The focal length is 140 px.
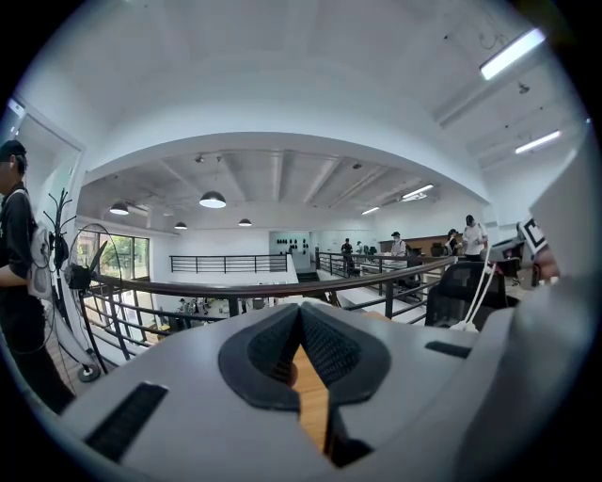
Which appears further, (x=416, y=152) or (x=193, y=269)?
(x=193, y=269)

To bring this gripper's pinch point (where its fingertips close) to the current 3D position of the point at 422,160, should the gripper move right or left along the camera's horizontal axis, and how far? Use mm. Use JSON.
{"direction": "right", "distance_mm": 1493}

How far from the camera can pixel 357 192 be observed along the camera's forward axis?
543.5cm

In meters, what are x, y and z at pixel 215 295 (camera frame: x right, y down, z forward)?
(-0.552, 0.392, 0.833)

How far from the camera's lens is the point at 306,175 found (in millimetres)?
4596

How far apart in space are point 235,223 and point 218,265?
7.262 ft

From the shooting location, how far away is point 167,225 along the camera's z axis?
18.066 feet

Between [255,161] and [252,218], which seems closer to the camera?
[255,161]

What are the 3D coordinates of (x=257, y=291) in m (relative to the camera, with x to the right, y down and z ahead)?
(-0.273, 0.362, 0.884)

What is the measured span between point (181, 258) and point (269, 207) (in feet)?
16.852

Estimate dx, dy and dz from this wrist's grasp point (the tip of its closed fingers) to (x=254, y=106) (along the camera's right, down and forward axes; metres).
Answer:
(-0.390, -1.176, 0.836)

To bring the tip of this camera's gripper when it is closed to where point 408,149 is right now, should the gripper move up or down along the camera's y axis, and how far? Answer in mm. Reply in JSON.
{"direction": "up", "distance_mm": 1056}

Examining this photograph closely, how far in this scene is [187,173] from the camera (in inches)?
131.25

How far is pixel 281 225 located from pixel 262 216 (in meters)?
0.987

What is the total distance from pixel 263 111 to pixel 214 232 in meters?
6.526

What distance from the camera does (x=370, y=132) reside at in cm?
113.7

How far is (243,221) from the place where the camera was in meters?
5.429

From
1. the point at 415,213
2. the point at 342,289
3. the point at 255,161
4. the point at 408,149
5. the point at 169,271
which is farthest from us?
the point at 169,271

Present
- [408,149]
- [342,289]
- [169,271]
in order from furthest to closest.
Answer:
[169,271], [408,149], [342,289]

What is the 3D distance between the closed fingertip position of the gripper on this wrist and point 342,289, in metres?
0.998

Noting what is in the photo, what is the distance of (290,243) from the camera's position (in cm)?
711.1

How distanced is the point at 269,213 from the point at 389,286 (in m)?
6.240

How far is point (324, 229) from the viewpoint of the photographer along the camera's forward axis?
715.9cm

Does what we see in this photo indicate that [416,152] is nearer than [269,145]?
No

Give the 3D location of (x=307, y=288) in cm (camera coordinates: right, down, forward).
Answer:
(5.8, 35.8, 94.1)

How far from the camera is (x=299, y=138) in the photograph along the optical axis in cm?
103.7

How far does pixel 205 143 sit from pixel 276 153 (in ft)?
8.872
